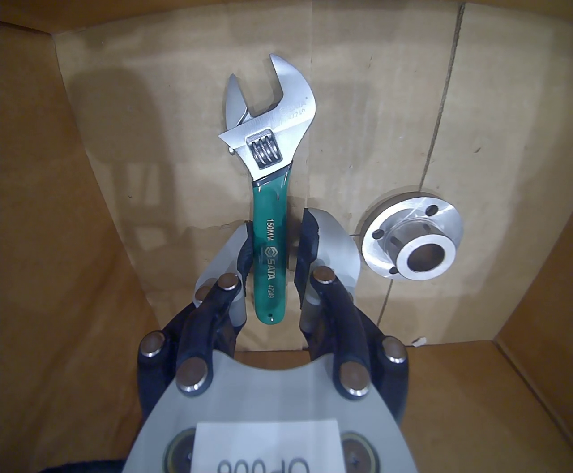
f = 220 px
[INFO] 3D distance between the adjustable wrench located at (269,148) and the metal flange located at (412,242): 8.2cm.
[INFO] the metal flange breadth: 5.5cm.
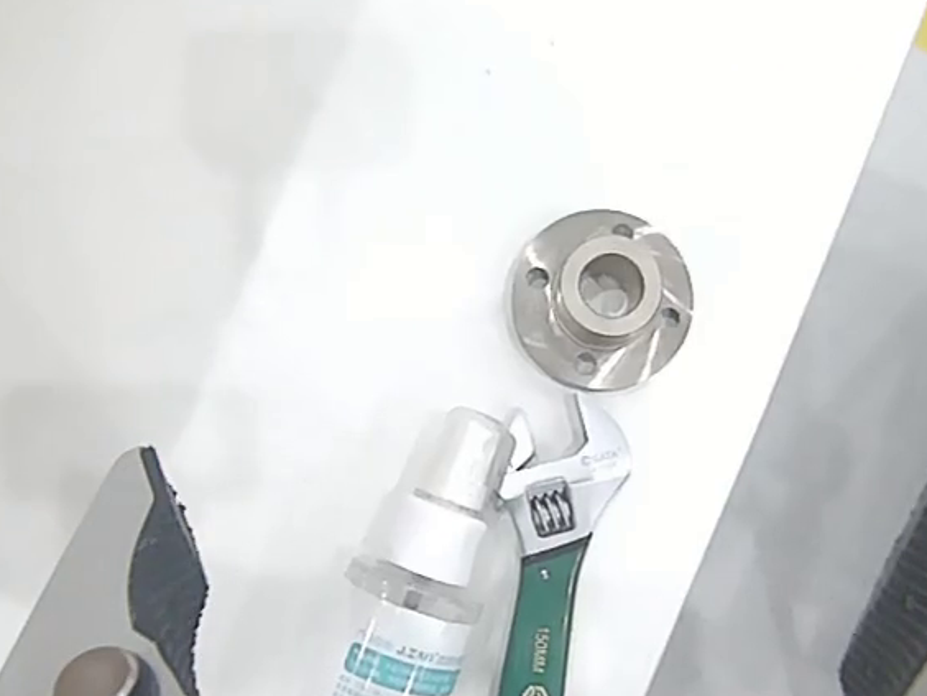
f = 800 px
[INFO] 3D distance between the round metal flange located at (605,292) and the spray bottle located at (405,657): 12.2cm.
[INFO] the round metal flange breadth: 5.7cm.
